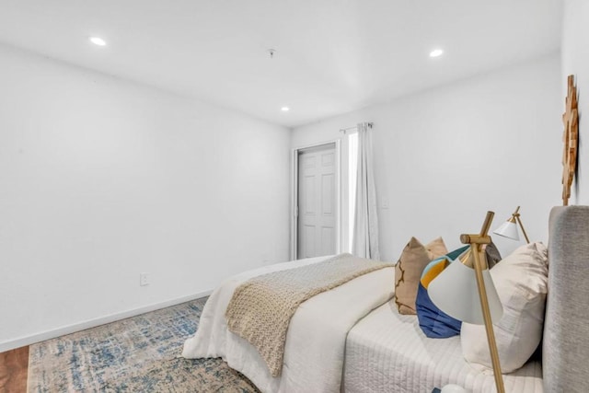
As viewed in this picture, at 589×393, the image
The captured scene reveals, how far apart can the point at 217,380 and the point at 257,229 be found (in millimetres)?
2400

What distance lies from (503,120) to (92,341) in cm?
415

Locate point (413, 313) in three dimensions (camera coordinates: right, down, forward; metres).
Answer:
(0.62, 0.61, 1.44)

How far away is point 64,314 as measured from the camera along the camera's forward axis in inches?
98.0

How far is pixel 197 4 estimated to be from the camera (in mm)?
1806

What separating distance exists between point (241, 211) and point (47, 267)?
2.08m

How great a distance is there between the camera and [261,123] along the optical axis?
13.8 ft

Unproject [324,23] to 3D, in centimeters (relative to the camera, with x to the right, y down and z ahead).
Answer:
(21, -123, 198)

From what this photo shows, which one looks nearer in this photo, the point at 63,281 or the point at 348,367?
the point at 348,367

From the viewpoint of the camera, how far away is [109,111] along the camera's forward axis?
2771 mm

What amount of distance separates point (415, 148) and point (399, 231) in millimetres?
986

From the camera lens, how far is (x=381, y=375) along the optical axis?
117 cm

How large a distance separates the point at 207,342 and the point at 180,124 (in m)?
2.40

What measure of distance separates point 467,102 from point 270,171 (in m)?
2.64

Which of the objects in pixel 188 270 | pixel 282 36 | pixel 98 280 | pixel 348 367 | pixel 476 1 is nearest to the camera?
pixel 348 367

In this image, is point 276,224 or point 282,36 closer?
point 282,36

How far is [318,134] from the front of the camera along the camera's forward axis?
422 centimetres

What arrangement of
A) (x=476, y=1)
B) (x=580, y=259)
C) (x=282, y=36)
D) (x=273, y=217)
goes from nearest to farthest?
(x=580, y=259), (x=476, y=1), (x=282, y=36), (x=273, y=217)

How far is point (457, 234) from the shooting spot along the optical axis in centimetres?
289

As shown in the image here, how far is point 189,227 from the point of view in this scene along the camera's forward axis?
11.0 feet

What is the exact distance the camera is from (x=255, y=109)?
3.79m

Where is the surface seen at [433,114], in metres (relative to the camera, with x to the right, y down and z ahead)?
(1.53, -0.91, 3.07)

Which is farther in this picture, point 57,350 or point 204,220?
point 204,220
